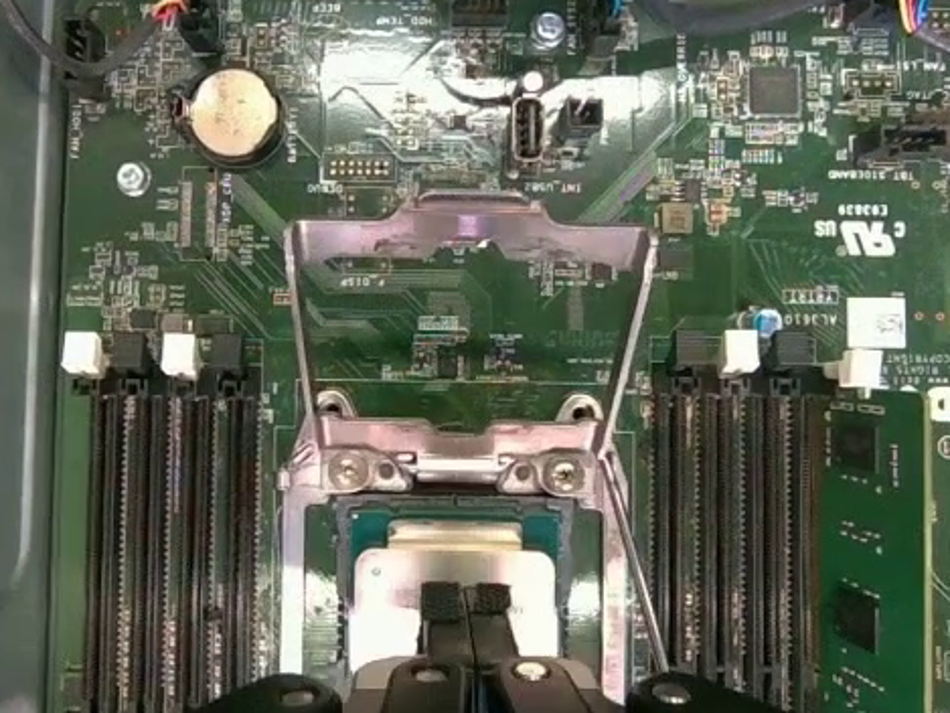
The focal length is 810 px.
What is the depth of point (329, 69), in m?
0.184
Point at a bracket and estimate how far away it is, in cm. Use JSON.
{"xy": [456, 466], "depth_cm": 17.3}
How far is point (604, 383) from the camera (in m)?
0.171
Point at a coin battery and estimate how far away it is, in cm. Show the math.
Position in the image: (233, 116)
Opposite edges: (195, 77), (271, 153)
Size in the image = √((271 - 195)² + (153 - 77)²) = 107 px
Physical size ≈ 2.4 cm
Depth = focal length · physical size / size in the image = 810 · 2.4 / 107 = 18.2 cm
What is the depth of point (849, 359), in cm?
15.8
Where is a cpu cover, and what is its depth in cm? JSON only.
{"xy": [468, 231], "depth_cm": 17.0}
